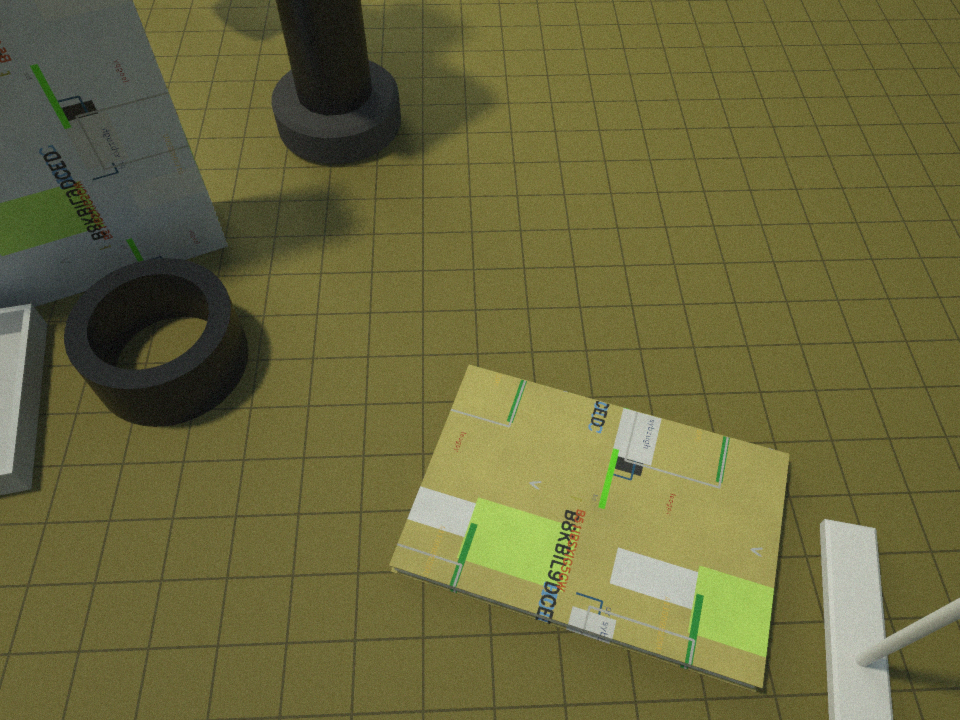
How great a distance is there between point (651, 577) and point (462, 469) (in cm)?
12.8

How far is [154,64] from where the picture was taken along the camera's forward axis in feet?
1.497

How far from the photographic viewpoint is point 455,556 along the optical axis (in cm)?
44.7

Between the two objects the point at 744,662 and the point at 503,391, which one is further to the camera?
the point at 503,391

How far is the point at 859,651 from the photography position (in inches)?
16.55

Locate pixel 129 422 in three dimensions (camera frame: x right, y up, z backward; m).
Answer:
(-0.231, -0.041, -0.507)

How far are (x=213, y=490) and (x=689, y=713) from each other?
0.307 meters

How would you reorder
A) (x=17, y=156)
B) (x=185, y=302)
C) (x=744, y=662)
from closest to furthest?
(x=744, y=662) < (x=17, y=156) < (x=185, y=302)

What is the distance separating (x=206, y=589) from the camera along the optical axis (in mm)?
448

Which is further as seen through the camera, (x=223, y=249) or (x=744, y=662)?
(x=223, y=249)

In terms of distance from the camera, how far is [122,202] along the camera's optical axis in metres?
0.521

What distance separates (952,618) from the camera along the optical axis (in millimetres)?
336

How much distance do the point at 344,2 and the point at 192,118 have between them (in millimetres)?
200

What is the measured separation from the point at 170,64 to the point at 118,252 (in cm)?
25.6

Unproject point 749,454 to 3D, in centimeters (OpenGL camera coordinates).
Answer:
(17.0, -6.0, -48.5)

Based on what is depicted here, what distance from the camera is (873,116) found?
0.682 m

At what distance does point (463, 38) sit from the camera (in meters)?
0.739
